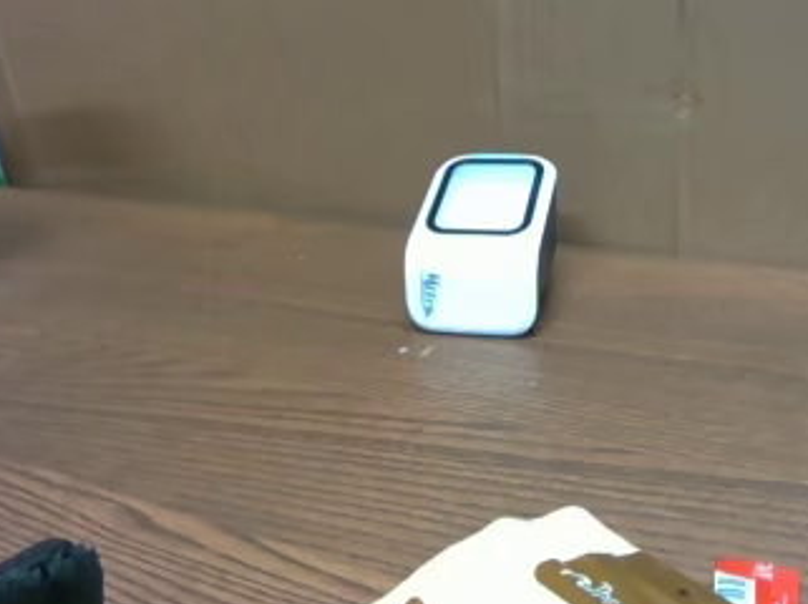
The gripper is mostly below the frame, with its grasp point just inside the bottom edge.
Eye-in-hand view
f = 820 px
- Check: the white barcode scanner near (479, 260) lies to the left of the end effector?
= yep
- The small red packet near (758, 587): left or right of the hand?
= right
- How far is it, along the gripper's heading, from the fingertips to the white barcode scanner near (479, 260) in inches?
= 16.3
- depth of the small red packet near (758, 587)
In inches, please.
= 12.9
